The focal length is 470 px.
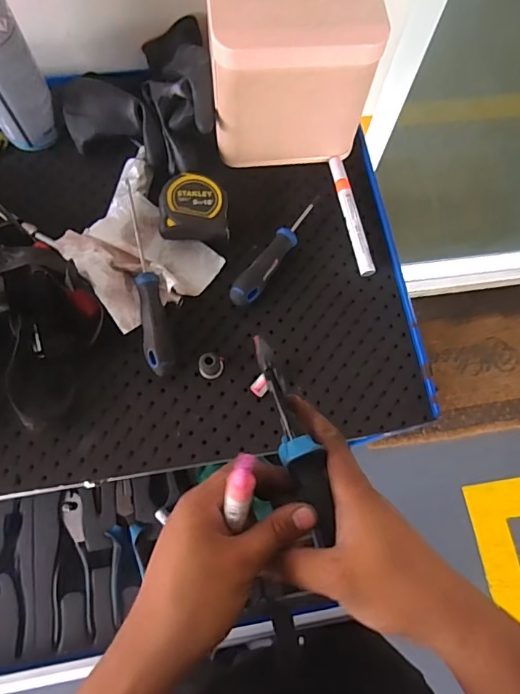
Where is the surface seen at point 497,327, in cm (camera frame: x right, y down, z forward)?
(73.7, -6.3, 145.5)

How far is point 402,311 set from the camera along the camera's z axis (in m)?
0.490

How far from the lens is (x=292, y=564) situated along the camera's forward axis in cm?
30.4

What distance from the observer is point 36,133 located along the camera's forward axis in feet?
1.643

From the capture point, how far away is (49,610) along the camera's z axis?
60.6 cm

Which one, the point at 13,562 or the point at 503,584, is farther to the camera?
the point at 503,584

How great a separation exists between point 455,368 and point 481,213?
0.534m

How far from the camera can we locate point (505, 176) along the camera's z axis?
1.531 meters

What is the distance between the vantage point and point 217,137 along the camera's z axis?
19.82 inches

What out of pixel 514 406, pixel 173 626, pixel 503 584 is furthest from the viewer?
pixel 514 406

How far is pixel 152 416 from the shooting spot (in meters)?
0.450

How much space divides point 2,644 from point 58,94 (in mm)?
649

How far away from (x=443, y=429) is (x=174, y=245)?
44.79 inches

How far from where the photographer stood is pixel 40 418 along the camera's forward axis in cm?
43.7

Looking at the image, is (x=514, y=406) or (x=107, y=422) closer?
(x=107, y=422)

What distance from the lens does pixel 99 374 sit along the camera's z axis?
1.500ft

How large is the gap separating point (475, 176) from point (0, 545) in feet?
5.234

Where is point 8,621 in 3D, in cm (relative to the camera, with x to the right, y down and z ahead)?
(-31.2, 34.1, 59.9)

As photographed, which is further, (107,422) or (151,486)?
(151,486)

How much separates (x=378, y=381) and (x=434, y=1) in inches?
18.08

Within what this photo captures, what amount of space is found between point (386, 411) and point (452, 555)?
104.8cm

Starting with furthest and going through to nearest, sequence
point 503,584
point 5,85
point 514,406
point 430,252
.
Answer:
point 430,252, point 514,406, point 503,584, point 5,85

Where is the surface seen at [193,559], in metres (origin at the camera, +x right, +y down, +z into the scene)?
(-0.039, 0.126, 0.285)
